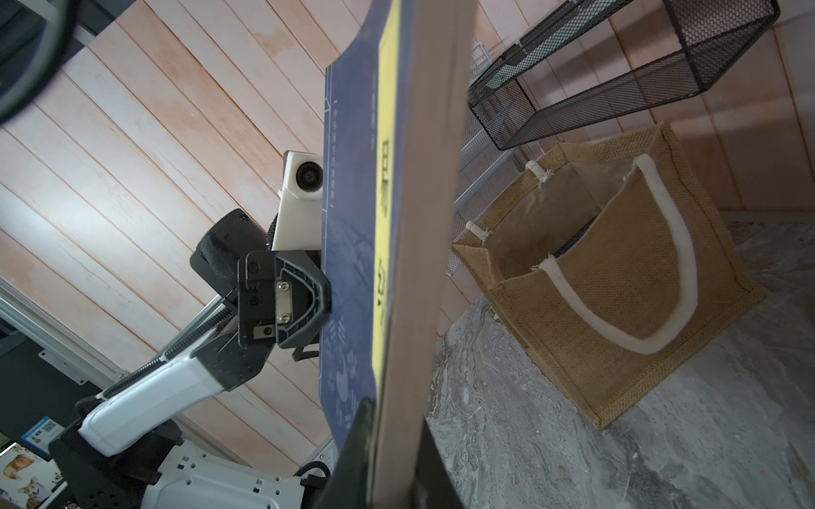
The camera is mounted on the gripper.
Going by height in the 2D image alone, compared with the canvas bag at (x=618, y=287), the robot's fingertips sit lower.
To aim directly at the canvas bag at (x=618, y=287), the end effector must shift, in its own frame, down.
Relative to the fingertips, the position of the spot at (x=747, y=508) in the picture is lower.
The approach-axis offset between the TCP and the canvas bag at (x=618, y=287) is 8 inches.
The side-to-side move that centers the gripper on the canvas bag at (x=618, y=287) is 10 inches to the right.
